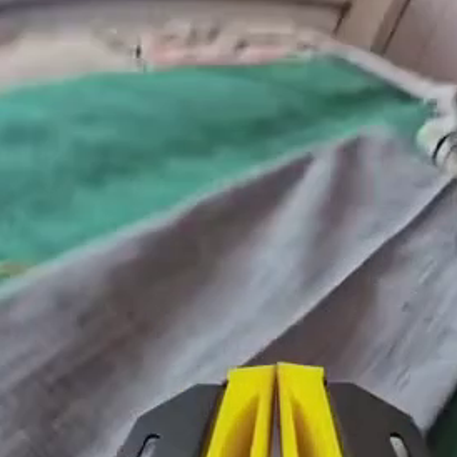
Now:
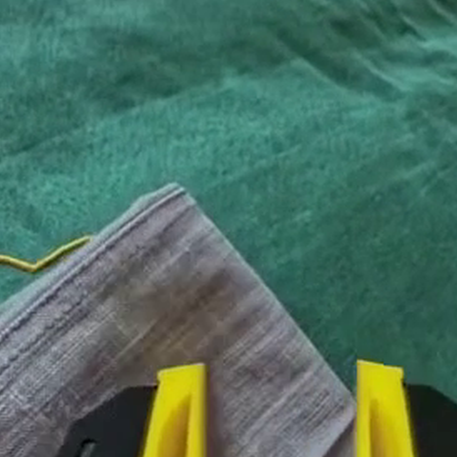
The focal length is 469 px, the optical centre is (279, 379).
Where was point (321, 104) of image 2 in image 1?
[246, 172]
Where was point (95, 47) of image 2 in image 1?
[77, 154]
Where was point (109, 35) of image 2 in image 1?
[85, 146]
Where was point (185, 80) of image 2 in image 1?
[143, 167]
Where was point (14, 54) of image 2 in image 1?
[22, 159]
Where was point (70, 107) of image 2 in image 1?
[65, 187]
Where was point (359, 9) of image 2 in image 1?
[270, 113]
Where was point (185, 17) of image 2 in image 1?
[138, 132]
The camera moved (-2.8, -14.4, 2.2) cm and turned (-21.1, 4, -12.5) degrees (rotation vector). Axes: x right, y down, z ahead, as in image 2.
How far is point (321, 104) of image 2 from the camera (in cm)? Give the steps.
Match in image 1: (246, 172)
Lens distortion: too large to triangulate
Estimated depth: about 29.8 cm
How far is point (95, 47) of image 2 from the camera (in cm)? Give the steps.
Match in image 1: (77, 154)
Lens distortion: too large to triangulate
Estimated depth: about 21.9 cm
